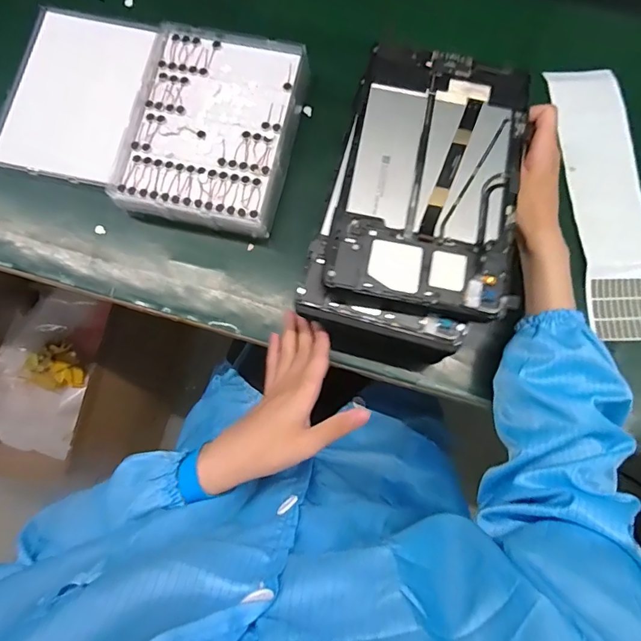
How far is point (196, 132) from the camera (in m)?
0.49
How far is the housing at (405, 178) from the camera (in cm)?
40.4
